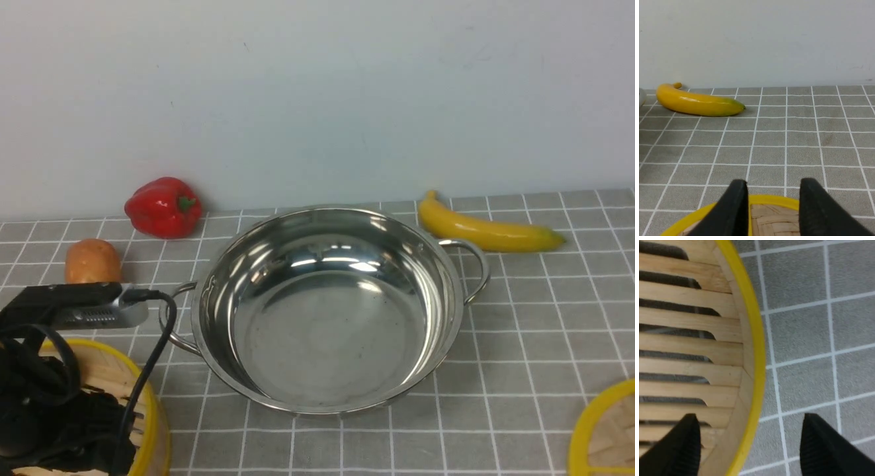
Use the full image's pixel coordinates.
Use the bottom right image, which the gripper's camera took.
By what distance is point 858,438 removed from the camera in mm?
241

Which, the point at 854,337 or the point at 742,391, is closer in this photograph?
the point at 742,391

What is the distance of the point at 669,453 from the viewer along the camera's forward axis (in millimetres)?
83

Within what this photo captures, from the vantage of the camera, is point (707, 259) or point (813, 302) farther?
point (813, 302)

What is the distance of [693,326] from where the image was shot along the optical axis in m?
0.17

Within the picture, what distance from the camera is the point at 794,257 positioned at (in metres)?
0.20

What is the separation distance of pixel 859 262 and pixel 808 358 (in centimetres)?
7.6

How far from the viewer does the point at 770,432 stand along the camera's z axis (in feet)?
0.72

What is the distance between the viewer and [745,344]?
0.17m

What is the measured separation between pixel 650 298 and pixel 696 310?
2.7 centimetres

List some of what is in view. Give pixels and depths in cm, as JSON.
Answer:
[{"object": "steamer", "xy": [757, 347], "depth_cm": 15.0}]

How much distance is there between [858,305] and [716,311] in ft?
0.35

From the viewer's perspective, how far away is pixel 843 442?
0.09 meters

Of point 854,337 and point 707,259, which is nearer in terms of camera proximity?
point 707,259

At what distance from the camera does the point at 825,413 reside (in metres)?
0.23

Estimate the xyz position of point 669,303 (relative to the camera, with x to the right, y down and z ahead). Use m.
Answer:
(-0.050, -0.031, 0.168)

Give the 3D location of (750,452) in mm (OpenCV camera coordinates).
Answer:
(-5, 70, 218)

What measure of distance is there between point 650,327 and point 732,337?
0.05 meters
